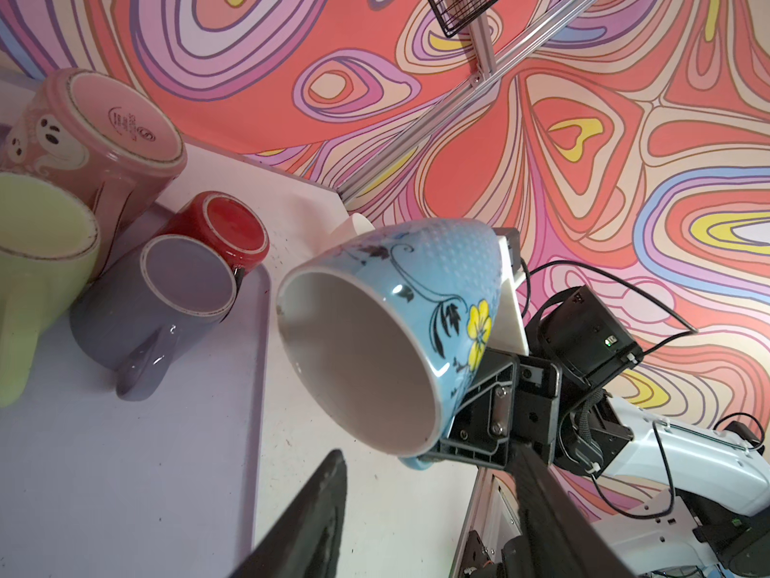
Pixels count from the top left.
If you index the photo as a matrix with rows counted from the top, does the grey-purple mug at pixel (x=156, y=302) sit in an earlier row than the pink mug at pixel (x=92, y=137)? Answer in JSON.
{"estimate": "no"}
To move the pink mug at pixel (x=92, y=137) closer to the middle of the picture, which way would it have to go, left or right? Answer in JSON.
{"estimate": "right"}
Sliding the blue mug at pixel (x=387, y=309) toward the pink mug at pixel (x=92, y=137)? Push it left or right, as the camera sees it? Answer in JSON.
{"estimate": "left"}
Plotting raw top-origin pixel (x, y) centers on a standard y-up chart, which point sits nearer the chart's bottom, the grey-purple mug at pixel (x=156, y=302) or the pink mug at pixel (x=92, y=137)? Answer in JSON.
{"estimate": "the pink mug"}
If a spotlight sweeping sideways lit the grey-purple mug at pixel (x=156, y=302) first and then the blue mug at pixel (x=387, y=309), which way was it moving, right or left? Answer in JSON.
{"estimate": "right"}
